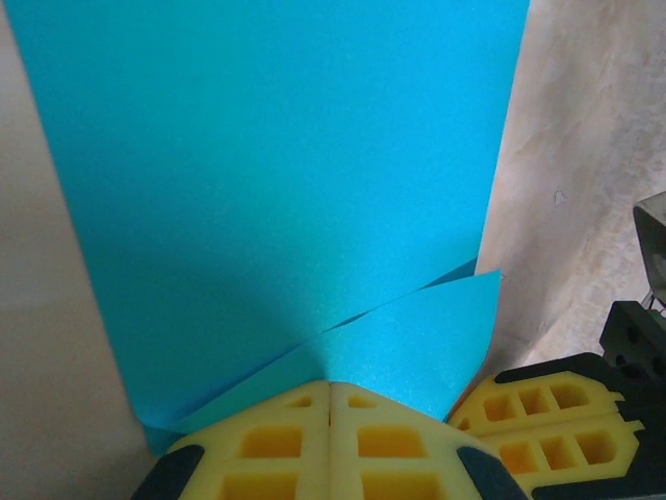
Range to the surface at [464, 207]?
11.2 cm.
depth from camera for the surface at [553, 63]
12.9 cm.
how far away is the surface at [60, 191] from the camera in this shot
4.7 cm.
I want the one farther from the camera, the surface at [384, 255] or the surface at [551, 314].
The surface at [551, 314].
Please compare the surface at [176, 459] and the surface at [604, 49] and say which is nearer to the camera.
The surface at [176, 459].
